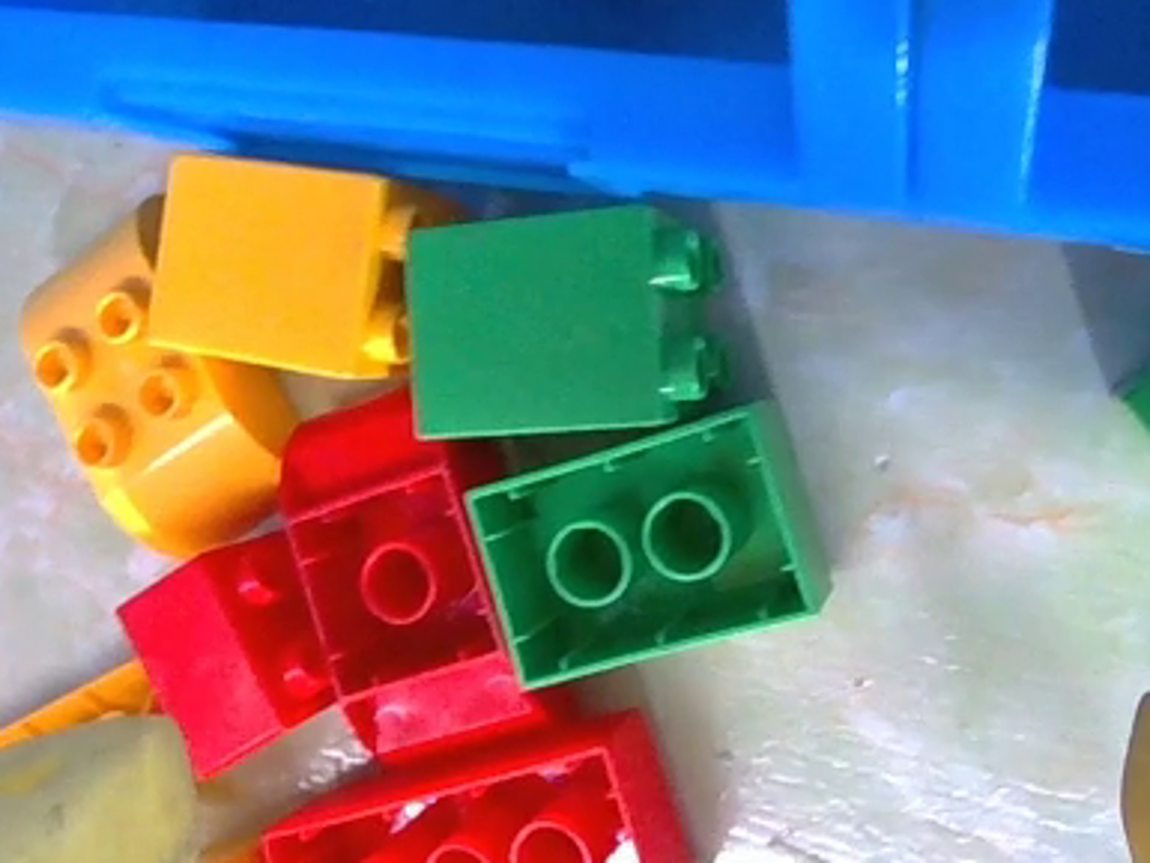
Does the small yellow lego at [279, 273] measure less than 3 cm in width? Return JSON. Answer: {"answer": false}
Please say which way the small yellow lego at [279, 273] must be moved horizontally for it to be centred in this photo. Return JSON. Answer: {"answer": "right"}
